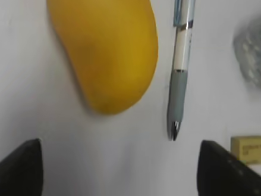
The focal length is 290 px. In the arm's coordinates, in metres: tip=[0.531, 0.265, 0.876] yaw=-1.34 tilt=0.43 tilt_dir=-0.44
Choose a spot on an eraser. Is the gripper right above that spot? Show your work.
Eraser: at (251, 149)
Where the gripper would land: (79, 121)
Error right in the picture ≈ 0.139 m
Error up in the picture ≈ -0.028 m
Picture right, in the arm's axes = (cos(yaw), sin(yaw)) = (cos(-1.34), sin(-1.34)) = (0.229, -0.973)
Picture up, in the arm's axes = (-sin(yaw), cos(yaw)) = (0.973, 0.229)
Move = error right × picture right + error up × picture up = 0.139 × (0.229, -0.973) + (-0.028) × (0.973, 0.229) = (0.005, -0.142) m
Target = tip + move = (0.531, 0.265) + (0.005, -0.142) = (0.536, 0.123) m
Distance to move = √(0.005² + (-0.142)²) = 0.142 m
Lined up (within 0.02 m)? 0.142 ≥ 0.02, so no
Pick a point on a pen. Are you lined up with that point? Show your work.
Pen: at (181, 52)
Where the gripper would land: (79, 121)
Error right in the picture ≈ 0.078 m
Error up in the picture ≈ 0.052 m
Picture right, in the arm's axes = (cos(yaw), sin(yaw)) = (cos(-1.34), sin(-1.34)) = (0.229, -0.973)
Picture up, in the arm's axes = (-sin(yaw), cos(yaw)) = (0.973, 0.229)
Move = error right × picture right + error up × picture up = 0.078 × (0.229, -0.973) + 0.052 × (0.973, 0.229) = (0.068, -0.064) m
Target = tip + move = (0.531, 0.265) + (0.068, -0.064) = (0.599, 0.201) m
Distance to move = √(0.068² + (-0.064)²) = 0.093 m
Lined up (within 0.02 m)? 0.093 ≥ 0.02, so no
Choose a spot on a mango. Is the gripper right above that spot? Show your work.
Mango: at (104, 28)
Where the gripper would land: (79, 121)
Error right in the picture ≈ 0.005 m
Error up in the picture ≈ 0.060 m
Picture right, in the arm's axes = (cos(yaw), sin(yaw)) = (cos(-1.34), sin(-1.34)) = (0.229, -0.973)
Picture up, in the arm's axes = (-sin(yaw), cos(yaw)) = (0.973, 0.229)
Move = error right × picture right + error up × picture up = 0.005 × (0.229, -0.973) + 0.060 × (0.973, 0.229) = (0.060, 0.009) m
Target = tip + move = (0.531, 0.265) + (0.060, 0.009) = (0.591, 0.274) m
Distance to move = √(0.060² + 0.009²) = 0.061 m
Lined up (within 0.02 m)? 0.061 ≥ 0.02, so no
